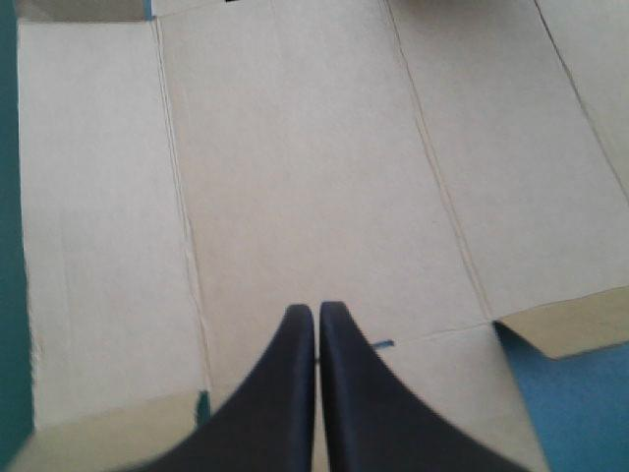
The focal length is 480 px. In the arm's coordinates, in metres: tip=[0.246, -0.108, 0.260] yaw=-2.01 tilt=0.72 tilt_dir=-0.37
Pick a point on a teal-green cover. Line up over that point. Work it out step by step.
Teal-green cover: at (16, 392)
Where the gripper would land: (336, 370)
Error right in the picture ≈ -0.203 m
Error up in the picture ≈ -0.006 m
Picture right, in the arm's axes = (cos(yaw), sin(yaw)) = (cos(-2.01), sin(-2.01)) = (-0.425, -0.905)
Picture up, in the arm's axes = (-sin(yaw), cos(yaw)) = (0.905, -0.425)
Move = error right × picture right + error up × picture up = -0.203 × (-0.425, -0.905) + (-0.006) × (0.905, -0.425) = (0.081, 0.186) m
Target = tip + move = (0.246, -0.108) + (0.081, 0.186) = (0.327, 0.078) m
Distance to move = √(0.081² + 0.186²) = 0.203 m
Lined up to begin with (within 0.02 m)? 0.203 ≥ 0.02, so no
